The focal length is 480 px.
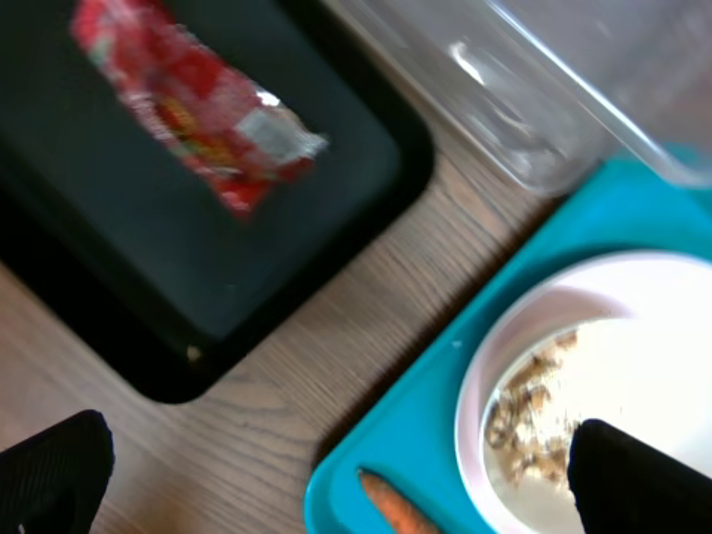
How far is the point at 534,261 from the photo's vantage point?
26.2 centimetres

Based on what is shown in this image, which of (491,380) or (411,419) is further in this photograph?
(411,419)

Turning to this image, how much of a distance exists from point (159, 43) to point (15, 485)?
8.78 inches

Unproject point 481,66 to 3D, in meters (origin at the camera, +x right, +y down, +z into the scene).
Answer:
(0.063, -0.101, 0.243)

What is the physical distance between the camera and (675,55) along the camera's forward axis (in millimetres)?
245

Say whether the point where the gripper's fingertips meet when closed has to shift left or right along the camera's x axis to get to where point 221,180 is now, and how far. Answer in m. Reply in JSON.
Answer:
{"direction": "left", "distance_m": 0.065}

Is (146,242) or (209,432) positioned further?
(209,432)

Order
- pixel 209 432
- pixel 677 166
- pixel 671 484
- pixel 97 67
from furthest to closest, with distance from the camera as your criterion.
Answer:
pixel 209 432, pixel 97 67, pixel 677 166, pixel 671 484

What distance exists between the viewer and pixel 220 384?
272 millimetres

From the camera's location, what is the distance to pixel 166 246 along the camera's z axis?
0.25m

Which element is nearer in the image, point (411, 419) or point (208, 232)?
point (208, 232)

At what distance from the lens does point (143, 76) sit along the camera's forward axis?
0.773ft

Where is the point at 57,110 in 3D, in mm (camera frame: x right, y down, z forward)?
(-152, -80, 239)

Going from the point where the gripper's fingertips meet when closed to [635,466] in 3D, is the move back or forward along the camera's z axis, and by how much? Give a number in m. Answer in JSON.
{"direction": "back", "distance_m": 0.018}

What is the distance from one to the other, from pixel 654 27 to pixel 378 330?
8.14 inches

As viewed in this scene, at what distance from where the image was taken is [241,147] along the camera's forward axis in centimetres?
24.2

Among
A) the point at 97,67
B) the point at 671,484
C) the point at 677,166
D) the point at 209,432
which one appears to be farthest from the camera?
the point at 209,432

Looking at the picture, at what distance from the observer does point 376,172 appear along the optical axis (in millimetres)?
252

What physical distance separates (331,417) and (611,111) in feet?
0.68

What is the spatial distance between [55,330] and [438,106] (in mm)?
241

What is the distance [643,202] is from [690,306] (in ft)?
0.20

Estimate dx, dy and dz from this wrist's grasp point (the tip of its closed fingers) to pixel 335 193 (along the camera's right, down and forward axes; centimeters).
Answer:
(-0.7, -7.2, 15.8)

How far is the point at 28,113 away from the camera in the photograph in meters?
0.24

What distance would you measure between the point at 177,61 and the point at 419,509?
11.19 inches

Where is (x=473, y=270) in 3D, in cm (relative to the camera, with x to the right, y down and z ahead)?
(6.4, 0.2, 26.6)

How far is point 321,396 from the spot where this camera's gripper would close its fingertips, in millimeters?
187

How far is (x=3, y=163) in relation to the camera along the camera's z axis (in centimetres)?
24.3
